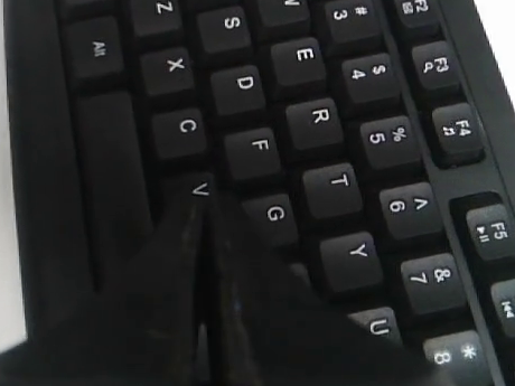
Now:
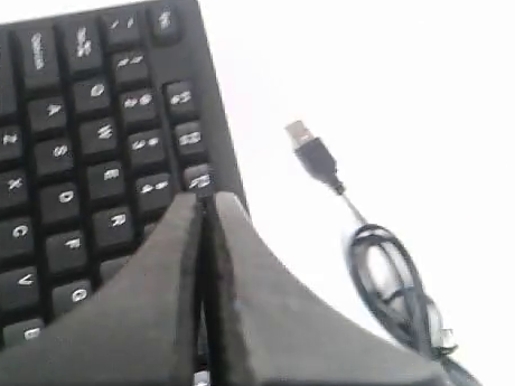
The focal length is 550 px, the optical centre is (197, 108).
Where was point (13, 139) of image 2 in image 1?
[169, 7]
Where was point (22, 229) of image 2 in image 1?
[191, 124]
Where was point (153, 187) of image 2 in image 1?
[367, 72]
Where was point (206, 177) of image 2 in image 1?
[443, 60]
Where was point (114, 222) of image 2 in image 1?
[316, 117]
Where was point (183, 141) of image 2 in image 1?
[405, 10]
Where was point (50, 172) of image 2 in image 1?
[222, 51]
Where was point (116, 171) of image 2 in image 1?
[311, 51]
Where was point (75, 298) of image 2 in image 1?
[270, 215]
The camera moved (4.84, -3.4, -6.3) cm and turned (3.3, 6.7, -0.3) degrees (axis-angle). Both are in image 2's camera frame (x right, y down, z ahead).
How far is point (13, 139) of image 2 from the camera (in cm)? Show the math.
In image 1: (169, 7)
Lens distortion: small
With the camera's turn undone = (169, 7) rotated by (-3.3, -6.7, 0.3) degrees = (105, 38)
Parallax in y = 38 - 139 = -101 px
Pixels from centre = 38 - 108 = -70 px
Depth = (focal length * move down - pixels from centre * move ahead) / parallax = (550 * (-3.4) - (-70) * (-6.3)) / (-101) = (-1870 - 441) / (-101) = -2311 / (-101) = 22.9 cm
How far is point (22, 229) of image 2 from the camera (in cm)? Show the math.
In image 1: (191, 124)
Lens distortion: small
With the camera's turn undone = (191, 124) rotated by (-3.3, -6.7, 0.3) degrees = (126, 156)
Parallax in x = 126 - 22 = 104 px
Pixels from centre = 126 - 197 = -71 px
Depth = (focal length * move right - pixels from centre * move ahead) / parallax = (550 * 4.84 - (-71) * (-6.3)) / 104 = (2662 - 447.3) / 104 = 2214.7 / 104 = 21.3 cm
